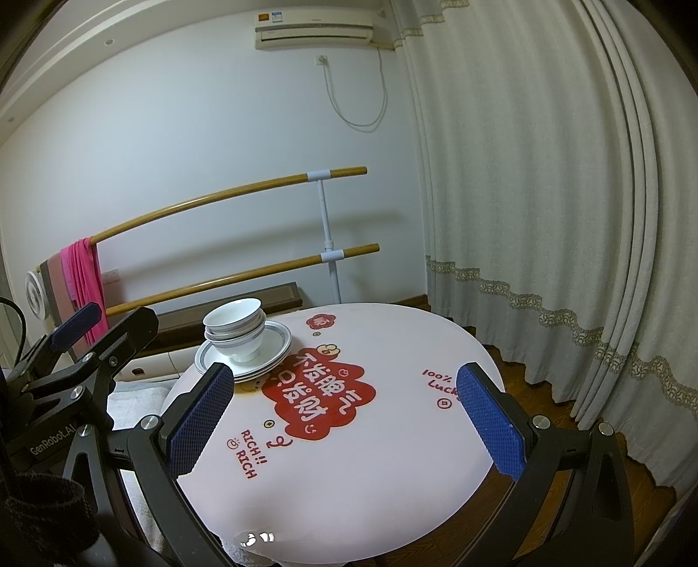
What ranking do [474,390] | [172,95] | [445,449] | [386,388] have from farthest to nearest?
[172,95]
[386,388]
[445,449]
[474,390]

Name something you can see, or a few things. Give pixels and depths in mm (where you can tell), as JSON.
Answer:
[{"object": "pink cloth", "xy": [83, 279]}, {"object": "round pink table", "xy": [371, 471], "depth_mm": 249}, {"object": "white post", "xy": [325, 257], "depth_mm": 1452}, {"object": "red printed sticker", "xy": [319, 401], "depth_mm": 379}]

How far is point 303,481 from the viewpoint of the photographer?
0.25 meters

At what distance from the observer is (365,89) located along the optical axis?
1457 millimetres

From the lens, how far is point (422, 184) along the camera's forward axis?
5.475 ft

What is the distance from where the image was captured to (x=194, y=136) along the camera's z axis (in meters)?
1.28

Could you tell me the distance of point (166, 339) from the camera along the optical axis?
134.1 centimetres

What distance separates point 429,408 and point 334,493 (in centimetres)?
16.5

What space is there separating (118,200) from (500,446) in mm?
1991

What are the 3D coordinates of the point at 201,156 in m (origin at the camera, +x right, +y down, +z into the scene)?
(-0.848, -0.773, 1.334)

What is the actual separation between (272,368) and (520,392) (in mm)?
1196

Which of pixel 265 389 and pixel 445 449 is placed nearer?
pixel 445 449

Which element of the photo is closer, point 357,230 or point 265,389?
point 265,389

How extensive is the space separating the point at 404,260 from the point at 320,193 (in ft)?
2.71

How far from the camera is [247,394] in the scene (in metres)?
0.41

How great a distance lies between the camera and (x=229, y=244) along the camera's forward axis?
1.55 metres

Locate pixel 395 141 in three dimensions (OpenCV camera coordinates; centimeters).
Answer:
(36.3, -97.4, 162.4)

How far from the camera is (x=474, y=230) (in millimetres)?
1313
